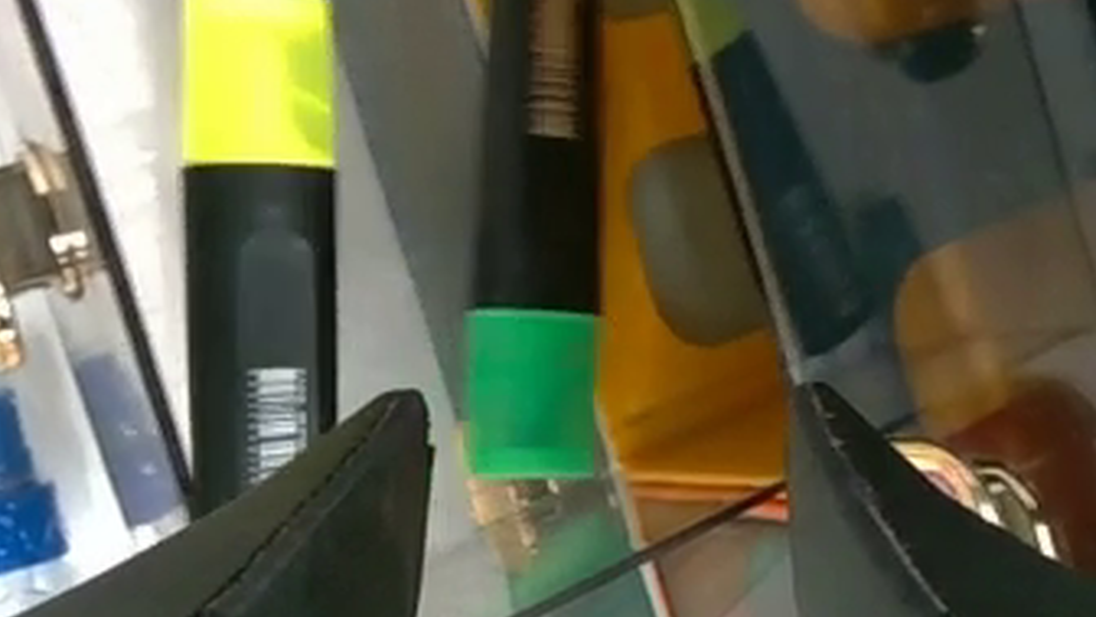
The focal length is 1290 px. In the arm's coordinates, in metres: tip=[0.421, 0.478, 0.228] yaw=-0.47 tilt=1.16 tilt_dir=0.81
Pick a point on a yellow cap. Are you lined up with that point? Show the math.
Yellow cap: at (259, 44)
Where the gripper would land if lowered vertically: (187, 461)
Gap right in the image ≈ -0.017 m, ignoring height (the point only appears right of the landing spot because of the viewpoint)
Gap up in the image ≈ 0.070 m
Image right, in the arm's axes = (cos(yaw), sin(yaw)) = (cos(-0.47), sin(-0.47)) = (0.892, -0.453)
Image up, in the arm's axes = (-sin(yaw), cos(yaw)) = (0.453, 0.892)
Move = gap right * image right + gap up * image up = -0.017 * (0.892, -0.453) + 0.070 * (0.453, 0.892) = (0.017, 0.070) m
Target = tip + move = (0.421, 0.478) + (0.017, 0.070) = (0.438, 0.548) m
Length of the move = sqrt(0.017^2 + 0.070^2) = 0.072 m
Lined up (within 0.02 m)? 0.072 >= 0.02, so no
